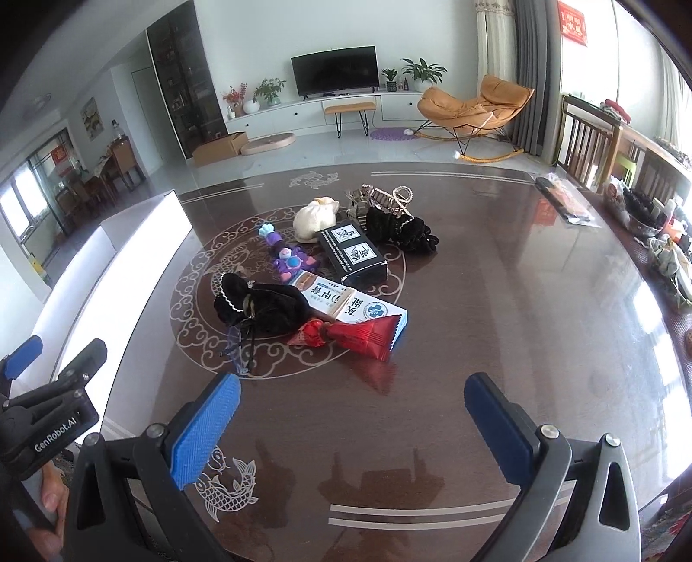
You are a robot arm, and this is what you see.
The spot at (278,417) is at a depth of 23.1 cm.
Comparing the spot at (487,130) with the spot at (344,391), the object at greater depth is the spot at (487,130).
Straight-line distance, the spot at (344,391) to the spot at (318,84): 306.1 cm.
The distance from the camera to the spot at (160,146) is 318.3 cm.
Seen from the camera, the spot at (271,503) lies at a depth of 17.6 cm.
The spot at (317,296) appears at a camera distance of 29.1 cm.
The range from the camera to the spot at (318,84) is 216.2 cm.
